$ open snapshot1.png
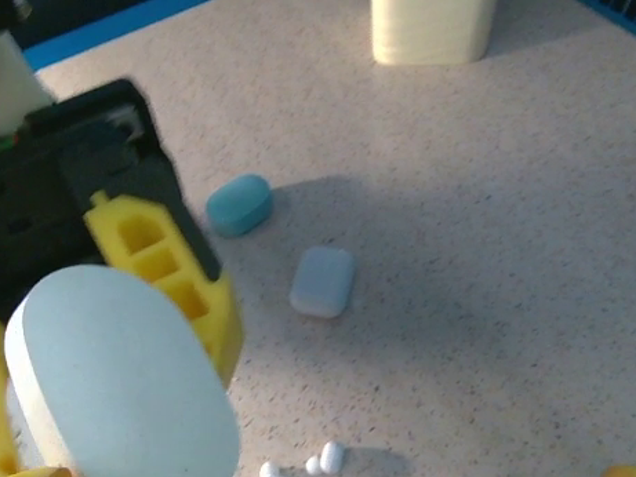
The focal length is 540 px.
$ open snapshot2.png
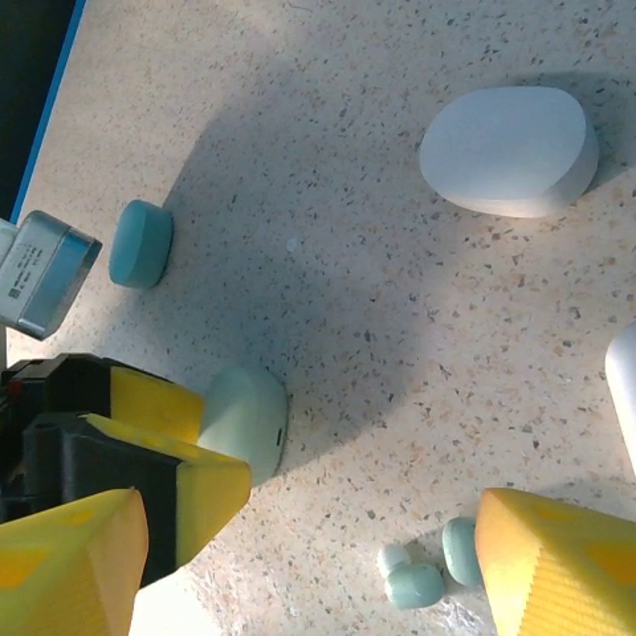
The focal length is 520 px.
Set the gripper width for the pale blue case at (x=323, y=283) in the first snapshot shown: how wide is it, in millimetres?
Approximately 46 mm.
